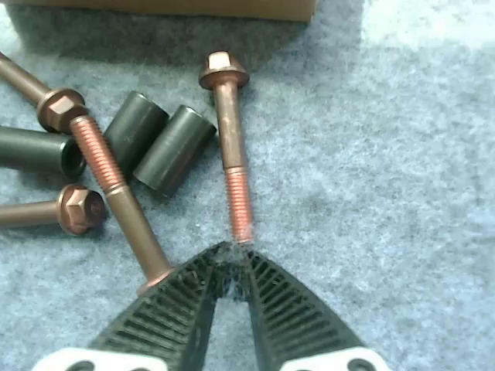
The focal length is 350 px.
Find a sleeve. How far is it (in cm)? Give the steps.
Location: (176, 149)
Edges: (150, 188), (200, 115)
Span in pixels = √((200 − 150)² + (188 − 115)²) = 88 px
Real span ≈ 3.4 cm
Depth = focal length × real span ÷ span in pixels = 350 × 3.4 ÷ 88 = 13.5 cm
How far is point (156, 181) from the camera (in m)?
0.135
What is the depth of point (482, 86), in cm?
13.9
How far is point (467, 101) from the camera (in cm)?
13.9
